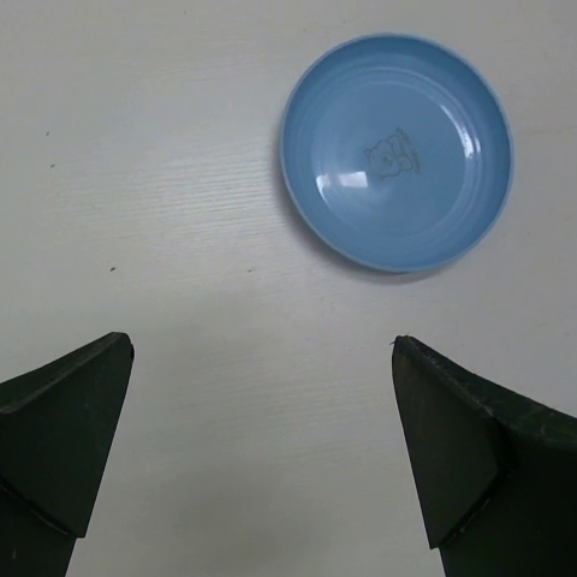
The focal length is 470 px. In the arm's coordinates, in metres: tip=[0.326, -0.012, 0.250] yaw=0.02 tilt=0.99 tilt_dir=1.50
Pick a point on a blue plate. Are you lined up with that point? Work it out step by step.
Blue plate: pixel (396, 141)
Where the gripper would land if it went straight down: (231, 341)
Offset right in the image ≈ 0.138 m
Offset up in the image ≈ 0.172 m
Image right, in the arm's axes = (cos(yaw), sin(yaw)) = (cos(0.02), sin(0.02)) = (1.000, 0.020)
Image up, in the arm's axes = (-sin(yaw), cos(yaw)) = (-0.020, 1.000)
Move = offset right × image right + offset up × image up = 0.138 × (1.000, 0.020) + 0.172 × (-0.020, 1.000) = (0.135, 0.175) m
New position = tip + move = (0.326, -0.012) + (0.135, 0.175) = (0.461, 0.163) m
Length of the move = √(0.135² + 0.175²) = 0.221 m
Lined up (within 0.02 m)? 0.221 ≥ 0.02, so no
